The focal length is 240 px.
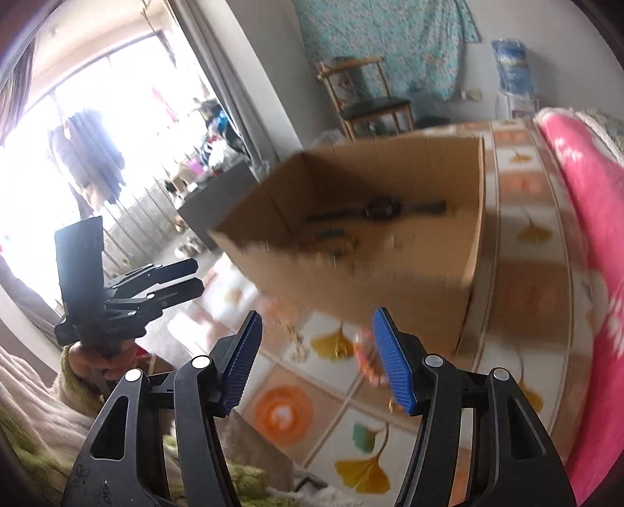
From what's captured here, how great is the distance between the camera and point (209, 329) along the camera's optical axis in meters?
0.299

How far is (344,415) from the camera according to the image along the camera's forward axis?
0.560 ft

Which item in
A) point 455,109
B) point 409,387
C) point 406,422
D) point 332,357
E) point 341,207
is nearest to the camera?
point 409,387

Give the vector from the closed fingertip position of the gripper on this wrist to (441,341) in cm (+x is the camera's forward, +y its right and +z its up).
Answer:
(3.1, 9.5, -3.0)

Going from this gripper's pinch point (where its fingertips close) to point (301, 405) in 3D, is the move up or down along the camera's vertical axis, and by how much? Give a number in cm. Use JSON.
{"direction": "down", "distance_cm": 9.8}

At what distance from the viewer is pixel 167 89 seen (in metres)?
1.647

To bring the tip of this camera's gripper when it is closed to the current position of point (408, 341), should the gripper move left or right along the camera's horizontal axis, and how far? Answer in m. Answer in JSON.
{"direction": "right", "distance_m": 0.035}

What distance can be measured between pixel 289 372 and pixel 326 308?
0.245 ft

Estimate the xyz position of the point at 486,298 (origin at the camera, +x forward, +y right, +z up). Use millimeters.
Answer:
(187, 163, -40)

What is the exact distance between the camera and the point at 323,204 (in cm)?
40.8

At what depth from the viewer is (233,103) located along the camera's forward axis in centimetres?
144.9

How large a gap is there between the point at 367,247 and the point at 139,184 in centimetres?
246.6

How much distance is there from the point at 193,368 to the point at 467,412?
19.0 centimetres

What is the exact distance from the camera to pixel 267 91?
140.7 cm

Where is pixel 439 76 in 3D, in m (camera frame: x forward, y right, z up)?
(1.150, 0.841, 1.243)

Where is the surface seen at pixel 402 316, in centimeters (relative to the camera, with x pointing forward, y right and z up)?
(16.1, 6.0, -4.2)

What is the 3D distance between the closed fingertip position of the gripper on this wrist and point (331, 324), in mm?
124

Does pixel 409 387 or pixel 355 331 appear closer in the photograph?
pixel 409 387

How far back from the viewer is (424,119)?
1.441 meters

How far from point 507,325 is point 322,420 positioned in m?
0.184

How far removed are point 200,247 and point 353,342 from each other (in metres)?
1.634

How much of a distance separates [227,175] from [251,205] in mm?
1314

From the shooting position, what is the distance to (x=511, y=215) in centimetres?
22.7

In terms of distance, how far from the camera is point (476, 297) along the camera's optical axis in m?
0.194

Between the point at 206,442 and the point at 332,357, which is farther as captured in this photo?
the point at 332,357

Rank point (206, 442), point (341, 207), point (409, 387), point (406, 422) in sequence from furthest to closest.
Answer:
point (341, 207), point (406, 422), point (409, 387), point (206, 442)

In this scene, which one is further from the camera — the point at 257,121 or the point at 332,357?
the point at 257,121
